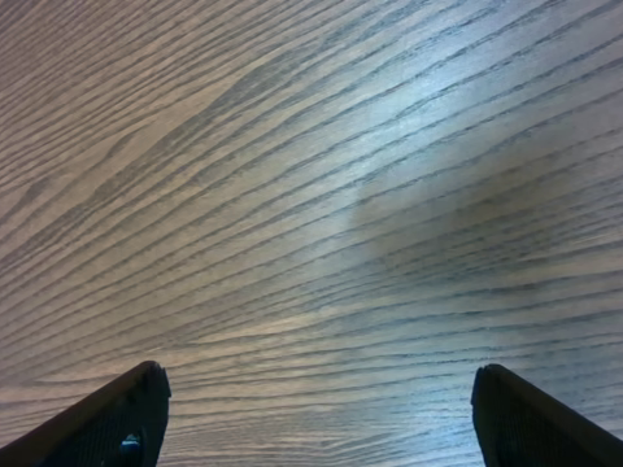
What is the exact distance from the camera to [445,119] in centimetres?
17.4

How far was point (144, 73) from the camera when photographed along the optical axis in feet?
0.71

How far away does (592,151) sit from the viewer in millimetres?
159

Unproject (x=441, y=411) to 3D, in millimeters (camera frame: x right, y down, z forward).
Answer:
(63, 87, 202)

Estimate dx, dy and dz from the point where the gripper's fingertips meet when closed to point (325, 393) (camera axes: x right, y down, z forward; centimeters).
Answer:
(0.6, 5.0, 12.7)

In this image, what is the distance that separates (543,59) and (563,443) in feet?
0.48

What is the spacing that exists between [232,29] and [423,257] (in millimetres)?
137

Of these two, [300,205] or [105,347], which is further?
[105,347]

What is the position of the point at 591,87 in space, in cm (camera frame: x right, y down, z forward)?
(10.5, -5.5, 15.4)

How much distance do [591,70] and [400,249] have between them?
0.10m

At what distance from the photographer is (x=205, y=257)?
0.747ft

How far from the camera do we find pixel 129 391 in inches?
3.07

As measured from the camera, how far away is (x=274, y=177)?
0.671ft

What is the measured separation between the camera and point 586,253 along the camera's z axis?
6.57 inches

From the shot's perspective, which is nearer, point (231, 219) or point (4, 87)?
point (231, 219)

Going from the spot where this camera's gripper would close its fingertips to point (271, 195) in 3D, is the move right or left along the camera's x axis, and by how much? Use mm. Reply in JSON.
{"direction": "left", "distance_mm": 21}

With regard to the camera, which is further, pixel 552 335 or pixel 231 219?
pixel 231 219

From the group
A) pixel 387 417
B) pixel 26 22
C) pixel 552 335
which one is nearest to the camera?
pixel 552 335

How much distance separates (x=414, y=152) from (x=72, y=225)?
204 millimetres

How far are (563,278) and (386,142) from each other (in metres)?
0.09

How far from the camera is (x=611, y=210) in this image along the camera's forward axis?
0.16m

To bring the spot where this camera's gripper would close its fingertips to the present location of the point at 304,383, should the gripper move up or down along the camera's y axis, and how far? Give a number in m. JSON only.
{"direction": "down", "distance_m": 0.045}

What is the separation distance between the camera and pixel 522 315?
18.0 cm

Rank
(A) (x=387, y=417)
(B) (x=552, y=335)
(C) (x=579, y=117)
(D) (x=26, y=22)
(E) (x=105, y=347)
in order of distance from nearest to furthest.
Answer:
(C) (x=579, y=117)
(B) (x=552, y=335)
(A) (x=387, y=417)
(D) (x=26, y=22)
(E) (x=105, y=347)

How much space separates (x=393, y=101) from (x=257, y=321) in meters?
0.13

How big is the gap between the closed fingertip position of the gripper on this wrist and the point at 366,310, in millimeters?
112

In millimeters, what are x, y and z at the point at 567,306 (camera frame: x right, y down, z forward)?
(108, 31, 174)
